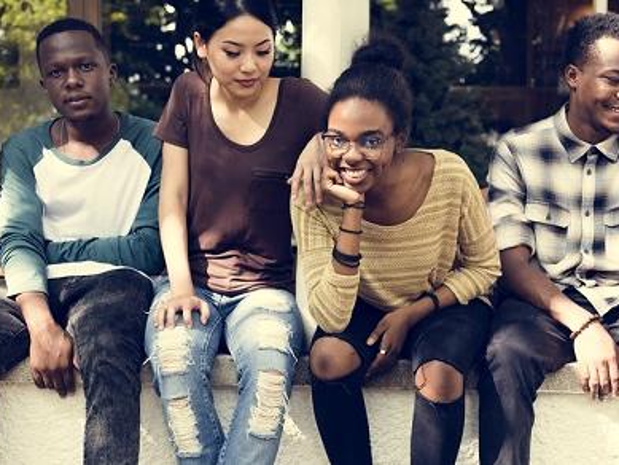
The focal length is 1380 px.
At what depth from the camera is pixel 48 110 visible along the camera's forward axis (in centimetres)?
821

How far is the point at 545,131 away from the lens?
12.8 feet

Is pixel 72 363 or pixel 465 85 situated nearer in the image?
pixel 72 363

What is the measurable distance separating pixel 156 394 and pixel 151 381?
0.04m

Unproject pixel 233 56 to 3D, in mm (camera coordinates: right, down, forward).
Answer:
(-206, -476, 3733)

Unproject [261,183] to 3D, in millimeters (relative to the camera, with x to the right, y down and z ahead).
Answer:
(-131, -134, 3802)

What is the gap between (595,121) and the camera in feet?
12.5

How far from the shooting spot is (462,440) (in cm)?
369

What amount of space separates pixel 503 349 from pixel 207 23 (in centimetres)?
121

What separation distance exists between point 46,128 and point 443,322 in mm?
1377

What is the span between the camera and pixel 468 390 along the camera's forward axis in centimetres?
365

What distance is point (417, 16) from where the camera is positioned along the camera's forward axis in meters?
7.45

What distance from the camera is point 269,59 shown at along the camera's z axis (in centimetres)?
380

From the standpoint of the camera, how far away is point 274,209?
3.83 meters

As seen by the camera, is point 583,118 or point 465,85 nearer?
point 583,118

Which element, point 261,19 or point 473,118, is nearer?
point 261,19

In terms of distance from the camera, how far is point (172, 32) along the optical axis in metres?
8.21

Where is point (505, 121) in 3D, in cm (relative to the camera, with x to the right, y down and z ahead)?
(120, -68, 841)

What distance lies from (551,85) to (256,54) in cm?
505

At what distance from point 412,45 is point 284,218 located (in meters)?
3.72

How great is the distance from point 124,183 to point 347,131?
33.4 inches
